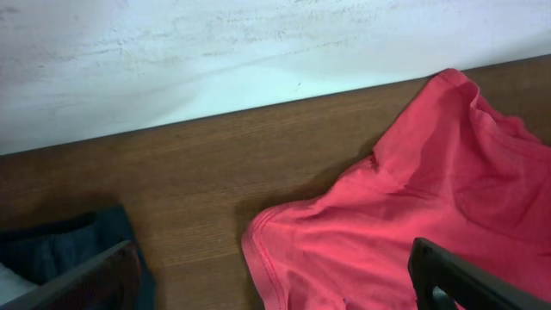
**Question:** What is the forward (approach-axis) distance from the jaw tips to the coral cloth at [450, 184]?
Options: 175 millimeters | 96 millimeters
**Answer:** 175 millimeters

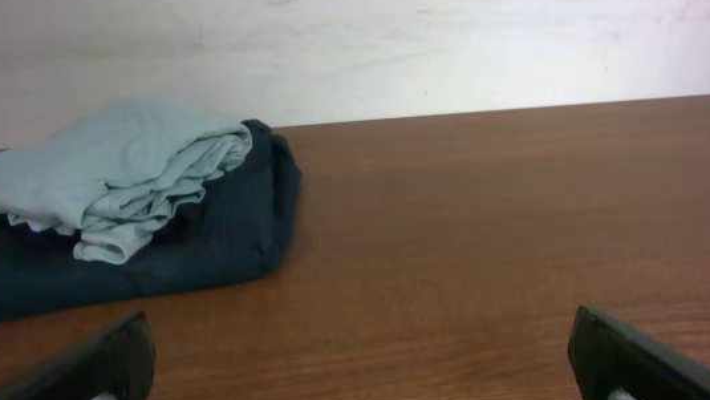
**Question:** What is the forward (approach-axis) distance from the jaw tips to the grey garment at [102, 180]?
Options: 141 millimeters | 218 millimeters
**Answer:** 218 millimeters

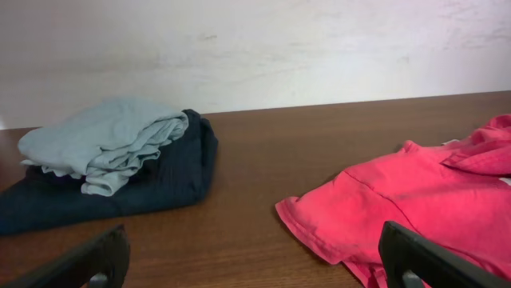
**Question:** What is the forward (approach-axis) distance from the jaw tips to the dark cloth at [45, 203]?
Options: 177 millimeters | 294 millimeters | 814 millimeters | 490 millimeters
**Answer:** 177 millimeters

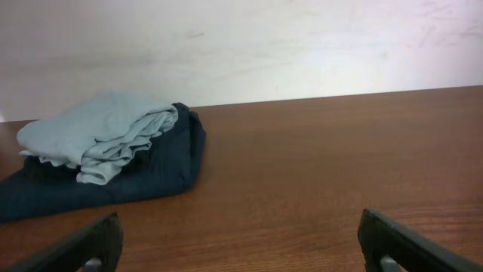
**Question:** What is the forward (approach-axis) distance from the jaw tips to the dark cloth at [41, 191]?
Options: 88 millimeters | 178 millimeters
**Answer:** 178 millimeters

